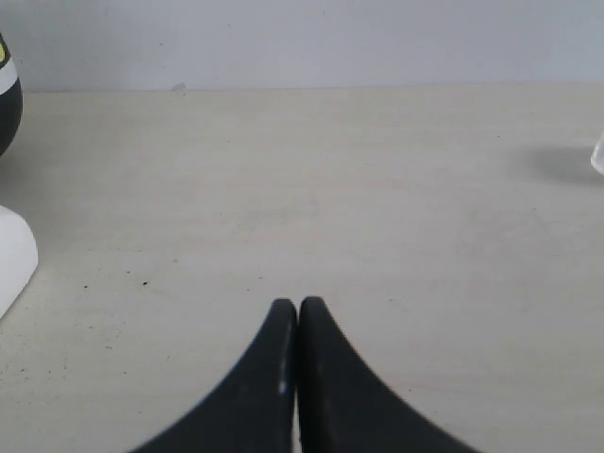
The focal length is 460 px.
| point (276,146) observed depth | 54.5 centimetres |
| farther item, point (129,107) vs point (122,377) | point (129,107) |
| depth at point (108,57) | 66.9 centimetres |
| camera-to-point (462,109) distance | 60.0 centimetres |
| point (418,162) vs point (103,400) farther | point (418,162) |
